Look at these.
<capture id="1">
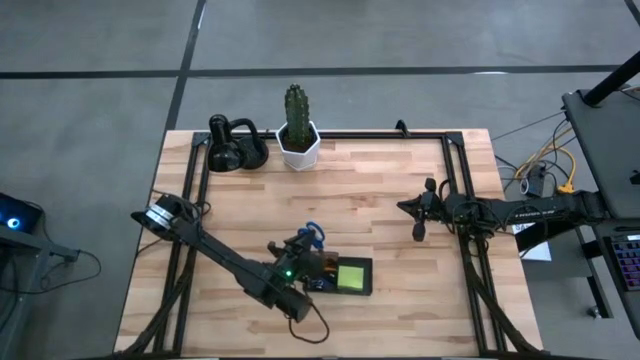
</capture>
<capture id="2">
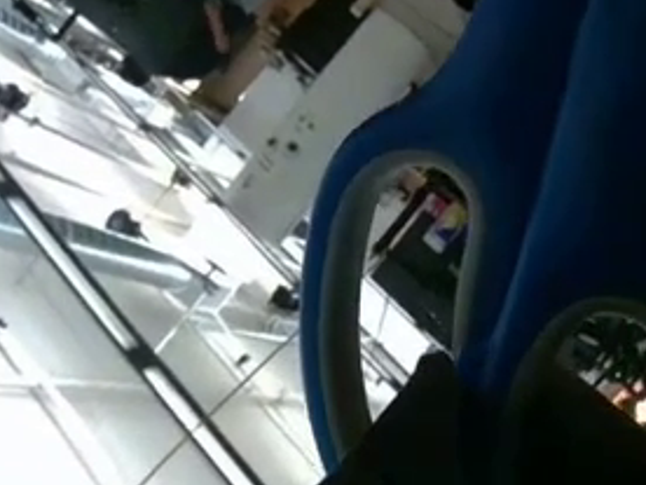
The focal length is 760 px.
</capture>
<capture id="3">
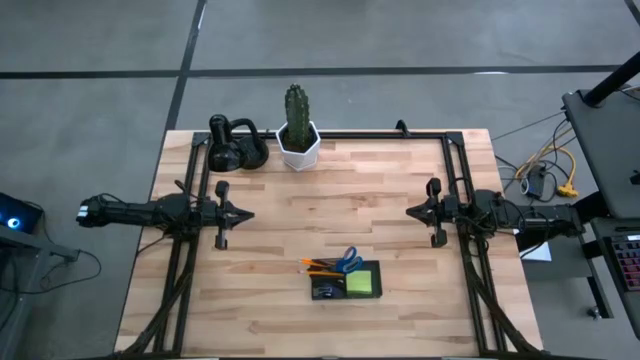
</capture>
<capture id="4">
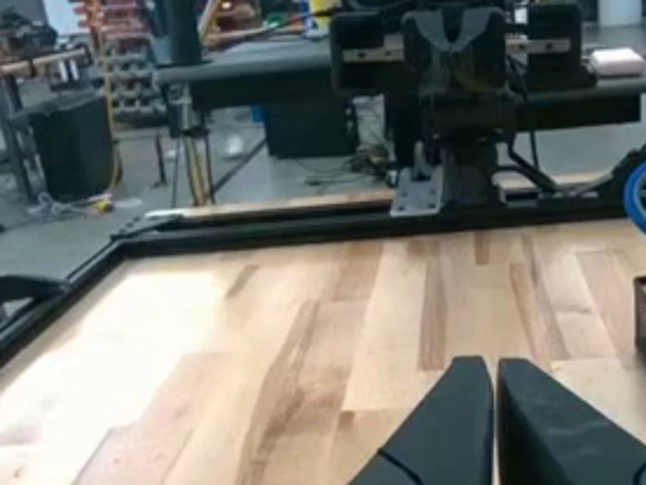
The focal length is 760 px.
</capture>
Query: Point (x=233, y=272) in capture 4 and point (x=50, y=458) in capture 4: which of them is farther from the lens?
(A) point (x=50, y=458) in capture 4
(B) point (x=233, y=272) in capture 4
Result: (B)
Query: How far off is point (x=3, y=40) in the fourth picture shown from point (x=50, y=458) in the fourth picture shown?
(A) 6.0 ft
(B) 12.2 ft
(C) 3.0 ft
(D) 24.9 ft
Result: (B)
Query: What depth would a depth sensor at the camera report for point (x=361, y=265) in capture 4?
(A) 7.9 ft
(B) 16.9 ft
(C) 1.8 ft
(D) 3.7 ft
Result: (C)
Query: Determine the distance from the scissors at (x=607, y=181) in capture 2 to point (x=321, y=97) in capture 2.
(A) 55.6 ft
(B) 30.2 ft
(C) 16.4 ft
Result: (C)
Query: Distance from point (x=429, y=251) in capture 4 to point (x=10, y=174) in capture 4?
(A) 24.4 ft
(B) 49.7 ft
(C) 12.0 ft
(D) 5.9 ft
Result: (C)
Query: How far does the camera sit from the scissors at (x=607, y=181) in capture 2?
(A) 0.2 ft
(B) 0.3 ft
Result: (B)
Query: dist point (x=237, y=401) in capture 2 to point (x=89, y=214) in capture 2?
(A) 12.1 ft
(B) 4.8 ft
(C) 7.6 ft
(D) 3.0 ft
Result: (B)
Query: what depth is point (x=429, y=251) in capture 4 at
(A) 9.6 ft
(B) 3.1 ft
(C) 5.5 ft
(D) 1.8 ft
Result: (D)
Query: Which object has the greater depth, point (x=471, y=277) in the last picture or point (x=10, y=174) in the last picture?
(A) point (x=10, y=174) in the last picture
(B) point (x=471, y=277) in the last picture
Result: (A)
